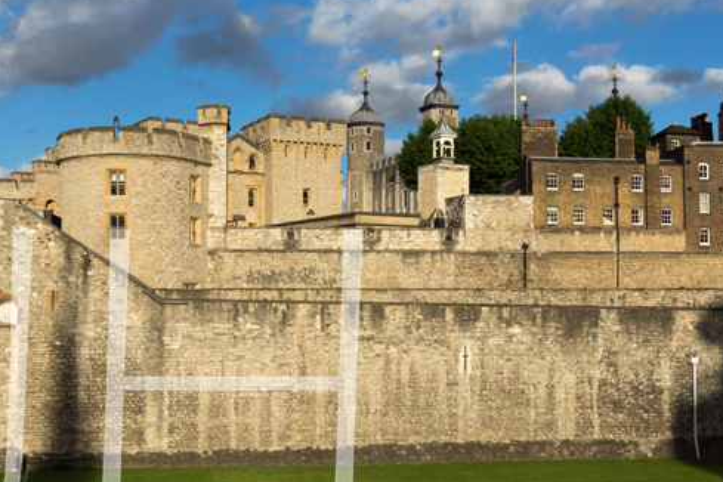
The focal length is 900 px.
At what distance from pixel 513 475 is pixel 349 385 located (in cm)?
530

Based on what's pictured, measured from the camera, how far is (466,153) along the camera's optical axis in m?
66.7

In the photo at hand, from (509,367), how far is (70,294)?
42.6 feet

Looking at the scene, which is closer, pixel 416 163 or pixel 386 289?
pixel 386 289

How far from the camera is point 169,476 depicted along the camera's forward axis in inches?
969

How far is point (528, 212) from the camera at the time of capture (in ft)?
143

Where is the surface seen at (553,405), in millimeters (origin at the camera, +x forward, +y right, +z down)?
(27113, 5778, 4945)

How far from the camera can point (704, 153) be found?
48633 mm

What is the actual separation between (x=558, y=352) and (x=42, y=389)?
1508 centimetres

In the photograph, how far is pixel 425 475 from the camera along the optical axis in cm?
2495

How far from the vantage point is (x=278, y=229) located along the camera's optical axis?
39.2 meters

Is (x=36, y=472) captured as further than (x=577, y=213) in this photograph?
No

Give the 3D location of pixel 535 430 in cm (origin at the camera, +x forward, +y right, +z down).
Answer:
(2699, 521, 567)

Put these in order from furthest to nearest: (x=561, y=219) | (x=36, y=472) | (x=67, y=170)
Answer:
(x=561, y=219) > (x=67, y=170) > (x=36, y=472)

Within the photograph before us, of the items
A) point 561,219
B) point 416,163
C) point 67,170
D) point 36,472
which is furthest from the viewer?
point 416,163

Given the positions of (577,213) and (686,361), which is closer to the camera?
(686,361)

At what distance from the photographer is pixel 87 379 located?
84.5 feet

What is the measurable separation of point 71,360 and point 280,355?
19.4 ft

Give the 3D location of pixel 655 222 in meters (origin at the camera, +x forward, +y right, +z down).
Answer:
(48.74, 16.03, -1.02)

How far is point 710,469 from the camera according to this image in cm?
2616

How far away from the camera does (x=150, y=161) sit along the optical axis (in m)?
32.3

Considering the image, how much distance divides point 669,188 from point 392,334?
91.7 feet

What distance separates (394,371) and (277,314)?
12.6ft
